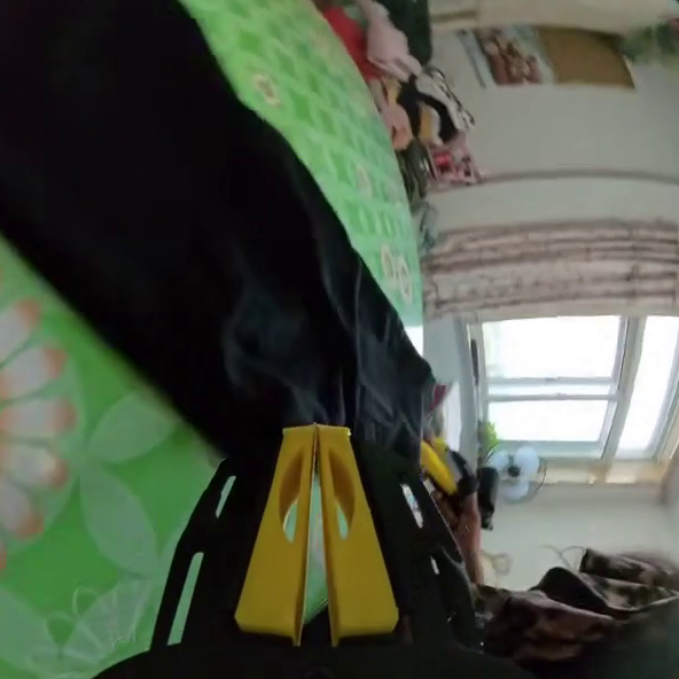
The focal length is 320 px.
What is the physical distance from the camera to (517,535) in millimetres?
2572

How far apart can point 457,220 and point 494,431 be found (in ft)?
6.473

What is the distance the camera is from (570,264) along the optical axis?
1836 millimetres

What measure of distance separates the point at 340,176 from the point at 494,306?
2.045 meters

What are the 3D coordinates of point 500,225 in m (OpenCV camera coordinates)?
(1.096, -0.832, 2.086)

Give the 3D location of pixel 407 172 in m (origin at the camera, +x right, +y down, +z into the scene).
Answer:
(0.405, -0.991, 1.814)

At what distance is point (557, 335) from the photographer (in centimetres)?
262.1

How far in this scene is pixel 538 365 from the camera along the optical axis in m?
2.822

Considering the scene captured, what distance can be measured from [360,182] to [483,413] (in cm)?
294.8

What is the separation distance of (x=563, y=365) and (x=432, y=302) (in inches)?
60.60

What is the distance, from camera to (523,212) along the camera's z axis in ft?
6.532

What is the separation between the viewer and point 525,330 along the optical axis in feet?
8.999

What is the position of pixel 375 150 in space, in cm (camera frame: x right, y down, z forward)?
(9.4, -46.4, 74.3)

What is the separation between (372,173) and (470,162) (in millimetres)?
1833

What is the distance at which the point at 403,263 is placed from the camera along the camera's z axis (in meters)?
0.796

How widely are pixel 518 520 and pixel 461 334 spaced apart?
202.4 cm

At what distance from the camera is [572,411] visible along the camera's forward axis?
2.751 m

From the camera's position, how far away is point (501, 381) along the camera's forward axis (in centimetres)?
301.1
